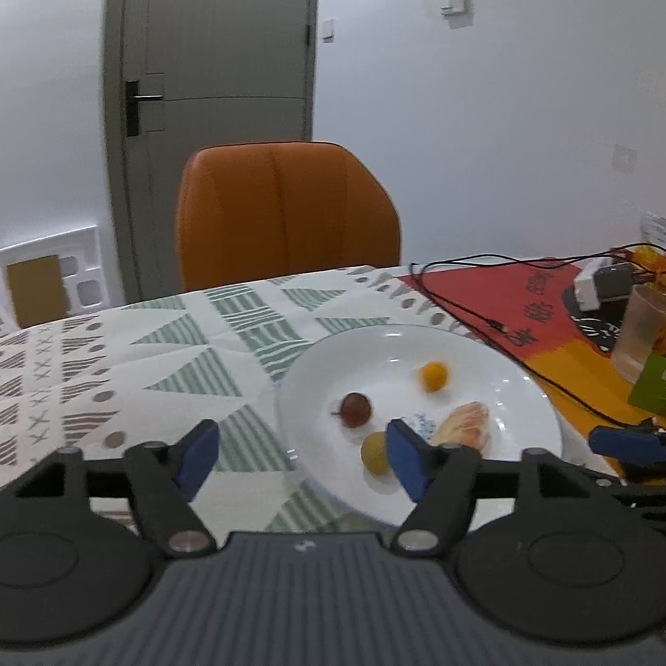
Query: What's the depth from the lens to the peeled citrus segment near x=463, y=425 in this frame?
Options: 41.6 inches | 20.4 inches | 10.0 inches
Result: 10.0 inches
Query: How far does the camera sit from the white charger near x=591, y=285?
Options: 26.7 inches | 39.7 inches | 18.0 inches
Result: 18.0 inches
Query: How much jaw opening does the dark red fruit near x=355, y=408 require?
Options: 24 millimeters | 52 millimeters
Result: 24 millimeters
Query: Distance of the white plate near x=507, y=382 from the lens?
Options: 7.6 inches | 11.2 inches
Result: 11.2 inches
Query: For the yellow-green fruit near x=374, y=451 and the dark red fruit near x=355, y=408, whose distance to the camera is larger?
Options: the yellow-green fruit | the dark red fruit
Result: the dark red fruit
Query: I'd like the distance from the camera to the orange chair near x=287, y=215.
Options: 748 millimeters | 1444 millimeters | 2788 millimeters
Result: 748 millimeters
